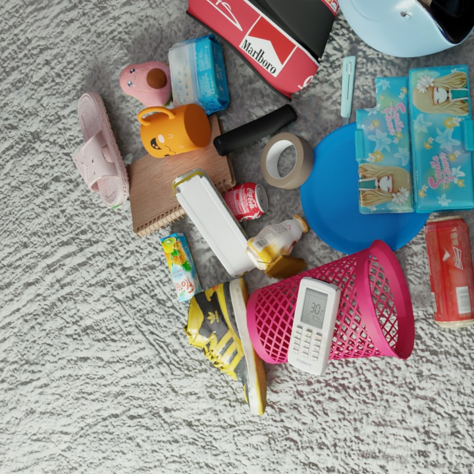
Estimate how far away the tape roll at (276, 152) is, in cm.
103.0
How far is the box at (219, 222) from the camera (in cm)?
103.0
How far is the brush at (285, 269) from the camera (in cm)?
99.9
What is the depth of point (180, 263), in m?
1.09
